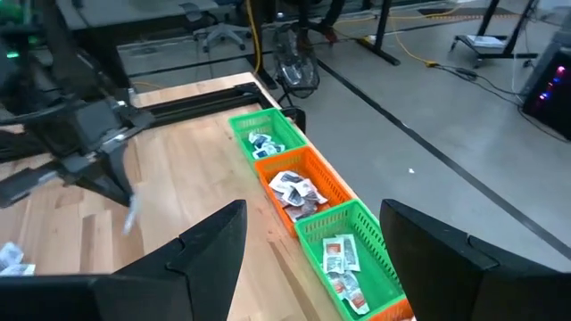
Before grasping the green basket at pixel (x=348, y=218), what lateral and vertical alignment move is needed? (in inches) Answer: To face the green basket at pixel (x=348, y=218) head-on, the hand should translate 3.1 inches right and 7.5 inches down.
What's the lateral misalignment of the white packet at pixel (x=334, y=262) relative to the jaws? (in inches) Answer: The lateral shift required before the jaws line up with the white packet at pixel (x=334, y=262) is 2.0 inches right.
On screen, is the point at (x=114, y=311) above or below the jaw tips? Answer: The point at (x=114, y=311) appears below the jaw tips in the photo.
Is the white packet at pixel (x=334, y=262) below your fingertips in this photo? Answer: Yes.
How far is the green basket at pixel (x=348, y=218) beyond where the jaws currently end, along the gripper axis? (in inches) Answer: Along where the gripper points, the separation between its tips and the green basket at pixel (x=348, y=218) is 11.8 inches.
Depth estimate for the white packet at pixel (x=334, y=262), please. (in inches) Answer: The white packet at pixel (x=334, y=262) has a depth from the camera of 16.4 inches.
